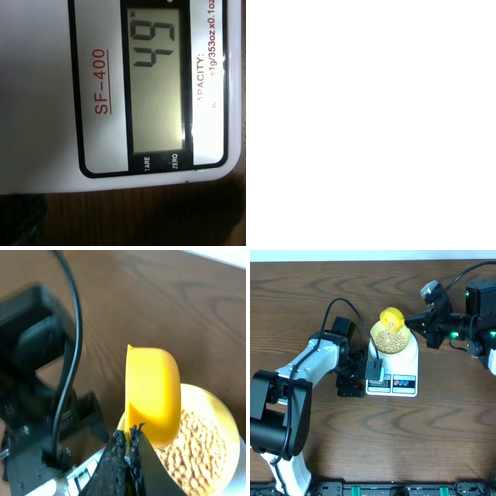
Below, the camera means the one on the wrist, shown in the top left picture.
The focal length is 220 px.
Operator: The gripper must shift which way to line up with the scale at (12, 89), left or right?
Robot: left
